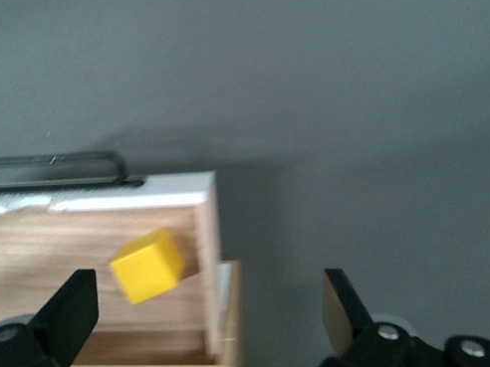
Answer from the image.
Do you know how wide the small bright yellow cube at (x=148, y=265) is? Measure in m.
0.069 metres
